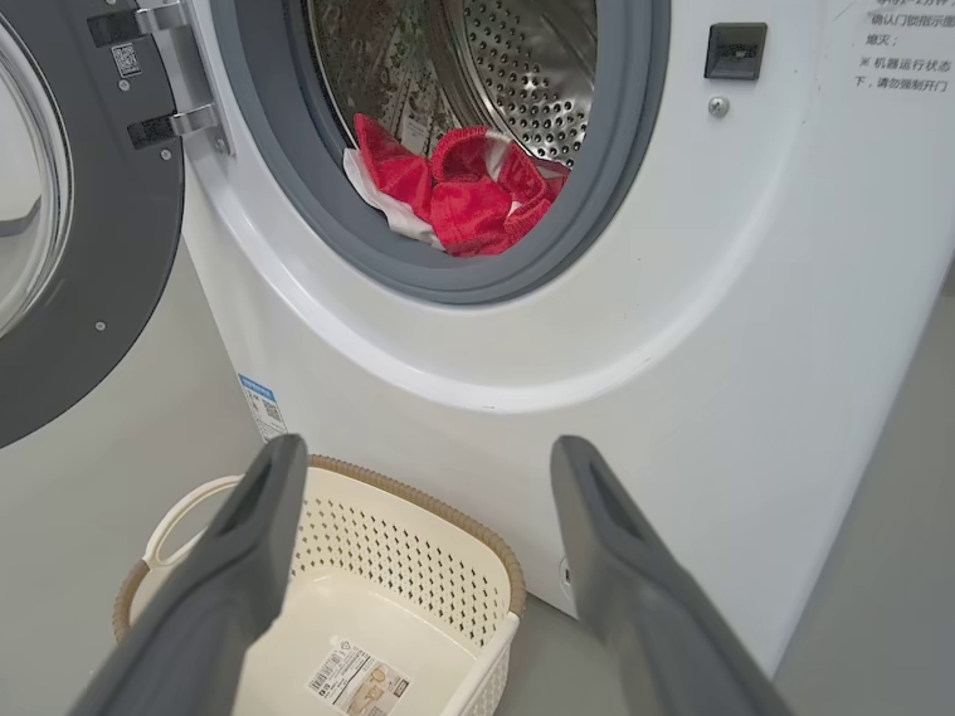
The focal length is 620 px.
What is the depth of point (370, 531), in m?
0.562
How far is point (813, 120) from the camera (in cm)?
22.6
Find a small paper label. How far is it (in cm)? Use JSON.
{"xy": [355, 682], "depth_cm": 50.4}
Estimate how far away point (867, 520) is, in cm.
55.0
